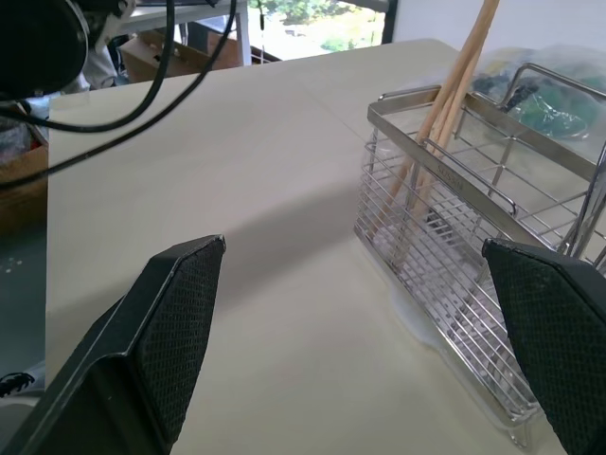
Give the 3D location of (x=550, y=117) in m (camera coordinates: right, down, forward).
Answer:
(0.328, -0.142, 0.477)

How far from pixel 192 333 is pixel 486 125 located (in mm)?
301

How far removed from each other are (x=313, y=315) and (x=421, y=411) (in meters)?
0.104

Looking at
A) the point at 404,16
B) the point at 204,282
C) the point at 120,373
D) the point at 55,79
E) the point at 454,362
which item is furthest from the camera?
the point at 404,16

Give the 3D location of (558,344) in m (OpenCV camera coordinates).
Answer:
(0.050, 0.023, 0.071)

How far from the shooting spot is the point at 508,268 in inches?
3.51

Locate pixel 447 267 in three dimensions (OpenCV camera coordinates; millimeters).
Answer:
(103, 28, 255)

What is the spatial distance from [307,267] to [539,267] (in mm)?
270

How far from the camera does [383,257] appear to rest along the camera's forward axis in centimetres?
33.9

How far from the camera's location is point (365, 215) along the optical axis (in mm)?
351

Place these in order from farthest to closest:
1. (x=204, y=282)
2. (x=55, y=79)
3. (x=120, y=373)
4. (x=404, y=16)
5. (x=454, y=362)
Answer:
(x=404, y=16)
(x=454, y=362)
(x=55, y=79)
(x=204, y=282)
(x=120, y=373)

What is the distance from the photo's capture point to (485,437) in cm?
23.5

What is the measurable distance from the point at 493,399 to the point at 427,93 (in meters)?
0.228

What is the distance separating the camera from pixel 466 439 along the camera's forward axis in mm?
234

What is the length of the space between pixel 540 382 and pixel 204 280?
0.247 feet

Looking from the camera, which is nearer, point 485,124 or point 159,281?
point 159,281

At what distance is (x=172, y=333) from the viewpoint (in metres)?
0.068

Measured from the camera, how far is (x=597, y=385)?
0.062 meters

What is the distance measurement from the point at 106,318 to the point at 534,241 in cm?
18.0

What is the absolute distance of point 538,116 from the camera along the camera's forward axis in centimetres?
48.1

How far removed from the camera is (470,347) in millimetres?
279

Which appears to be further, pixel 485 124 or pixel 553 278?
pixel 485 124
